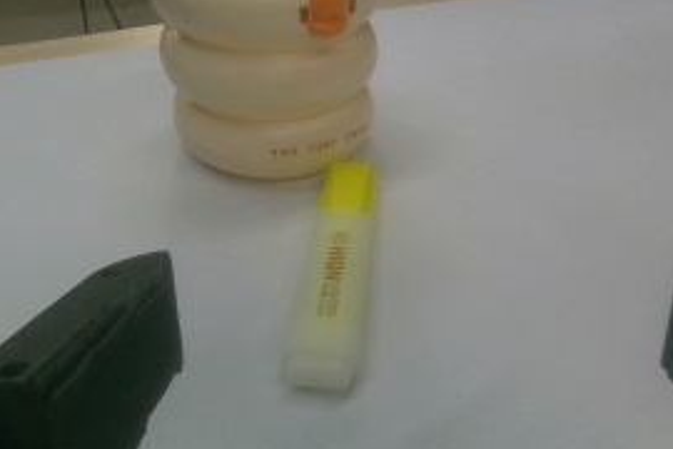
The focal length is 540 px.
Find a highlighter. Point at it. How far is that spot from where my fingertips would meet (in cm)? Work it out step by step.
Where the fingertips would meet: pixel (412, 275), depth ≈ 11.4 cm
Highlighter: pixel (325, 333), depth ≈ 18.4 cm
Forward = object depth - fingertip depth = 18.4 - 11.4 = 7.0 cm
Right of the fingertips ≈ -2.4 cm
Down from the fingertips ≈ 2.4 cm
Distance = √(forward² + right² + down²) = √(7.0² + (-2.4)² + 2.4²) = 7.8 cm
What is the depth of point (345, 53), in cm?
23.8
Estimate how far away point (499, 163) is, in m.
0.29
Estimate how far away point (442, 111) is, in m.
0.33
